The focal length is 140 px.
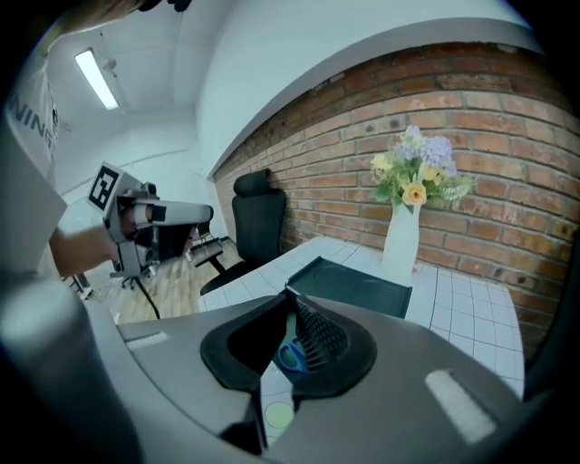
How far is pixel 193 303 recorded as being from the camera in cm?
121.6

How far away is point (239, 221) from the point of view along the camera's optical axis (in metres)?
1.034

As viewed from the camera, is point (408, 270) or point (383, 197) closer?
point (383, 197)

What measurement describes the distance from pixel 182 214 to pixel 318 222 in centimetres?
60.6

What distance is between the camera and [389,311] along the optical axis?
0.622 ft

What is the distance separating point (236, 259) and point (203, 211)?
2.083 metres

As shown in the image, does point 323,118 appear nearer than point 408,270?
No

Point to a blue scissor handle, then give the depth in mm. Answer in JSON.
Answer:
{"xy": [293, 356], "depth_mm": 205}

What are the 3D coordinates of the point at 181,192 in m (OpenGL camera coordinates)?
(-2.243, 0.769, -2.317)

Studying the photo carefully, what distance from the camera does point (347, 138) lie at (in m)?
0.426

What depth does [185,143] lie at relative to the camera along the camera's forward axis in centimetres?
212.3

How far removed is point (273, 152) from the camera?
2.573 ft

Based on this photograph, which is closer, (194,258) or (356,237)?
(356,237)

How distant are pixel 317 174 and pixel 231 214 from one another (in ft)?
6.068

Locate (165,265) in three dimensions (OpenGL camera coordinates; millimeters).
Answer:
(-2495, -699, -2105)

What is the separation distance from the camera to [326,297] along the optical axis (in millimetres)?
253

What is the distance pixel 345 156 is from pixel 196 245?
3146mm

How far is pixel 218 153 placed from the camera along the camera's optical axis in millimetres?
1225
